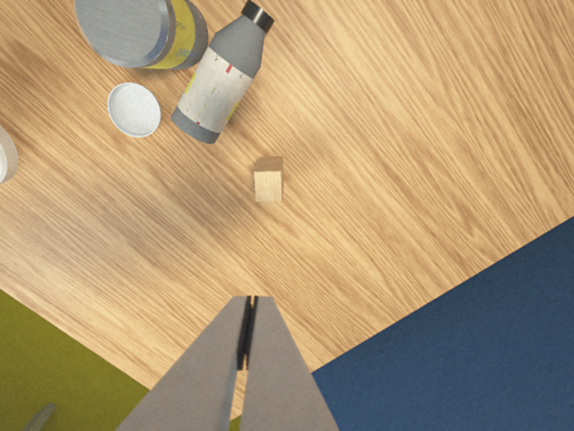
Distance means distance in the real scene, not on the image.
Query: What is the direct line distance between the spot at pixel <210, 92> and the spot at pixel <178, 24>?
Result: 7 centimeters.
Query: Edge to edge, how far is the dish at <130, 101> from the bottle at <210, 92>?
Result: 2 centimeters.
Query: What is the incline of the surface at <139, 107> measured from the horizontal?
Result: 0 deg.
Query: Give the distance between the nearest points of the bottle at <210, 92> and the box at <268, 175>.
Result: 5 centimeters.
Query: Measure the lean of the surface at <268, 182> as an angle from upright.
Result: 90 deg.
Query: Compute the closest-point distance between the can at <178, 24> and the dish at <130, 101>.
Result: 3 centimeters.
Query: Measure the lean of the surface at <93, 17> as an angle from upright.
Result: 90 deg.
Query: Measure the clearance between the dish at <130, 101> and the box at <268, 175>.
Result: 12 centimeters.
